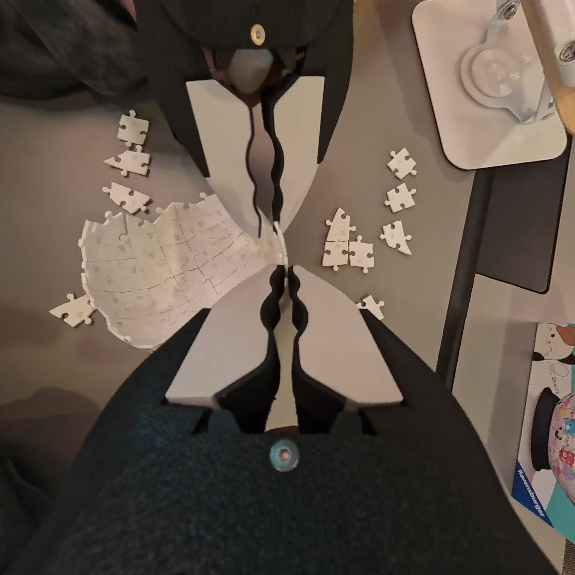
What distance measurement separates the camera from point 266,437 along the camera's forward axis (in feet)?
0.170

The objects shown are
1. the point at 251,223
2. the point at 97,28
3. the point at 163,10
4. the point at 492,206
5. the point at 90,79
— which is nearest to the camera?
the point at 163,10

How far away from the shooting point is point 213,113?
0.113 meters

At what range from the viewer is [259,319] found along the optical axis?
0.089m

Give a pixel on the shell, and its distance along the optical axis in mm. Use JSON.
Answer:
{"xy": [148, 267], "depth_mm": 194}

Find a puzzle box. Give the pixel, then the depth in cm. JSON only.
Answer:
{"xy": [551, 414], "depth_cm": 24.4}

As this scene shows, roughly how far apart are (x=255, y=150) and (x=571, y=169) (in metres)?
0.397

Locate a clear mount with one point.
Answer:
[488, 78]

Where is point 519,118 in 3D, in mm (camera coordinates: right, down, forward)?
(284, -207, 296)

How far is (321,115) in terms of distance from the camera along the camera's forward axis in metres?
0.127

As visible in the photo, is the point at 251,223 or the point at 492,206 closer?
the point at 251,223

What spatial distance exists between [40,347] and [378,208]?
37.0 cm

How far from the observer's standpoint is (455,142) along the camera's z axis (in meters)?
0.290

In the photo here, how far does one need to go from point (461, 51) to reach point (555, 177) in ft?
0.647

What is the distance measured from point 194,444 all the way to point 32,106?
0.381 metres

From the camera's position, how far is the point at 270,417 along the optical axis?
0.791 ft

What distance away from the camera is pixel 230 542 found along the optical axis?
39mm

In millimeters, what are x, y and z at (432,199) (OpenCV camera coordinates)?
(171, -104, 284)

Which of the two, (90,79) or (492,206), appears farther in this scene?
(492,206)

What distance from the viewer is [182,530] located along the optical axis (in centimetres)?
4.0
